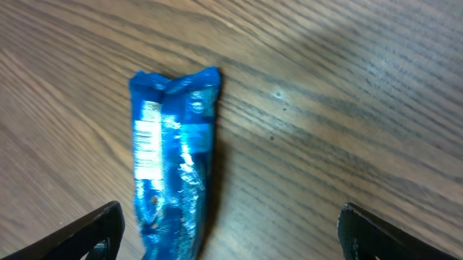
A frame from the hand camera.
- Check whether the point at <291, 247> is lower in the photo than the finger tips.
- Yes.
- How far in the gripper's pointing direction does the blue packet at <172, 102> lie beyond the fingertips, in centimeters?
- Approx. 6.7 cm.
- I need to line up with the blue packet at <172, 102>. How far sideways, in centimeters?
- 3.5 cm to the left.
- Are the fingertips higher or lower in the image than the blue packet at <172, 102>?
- Lower.
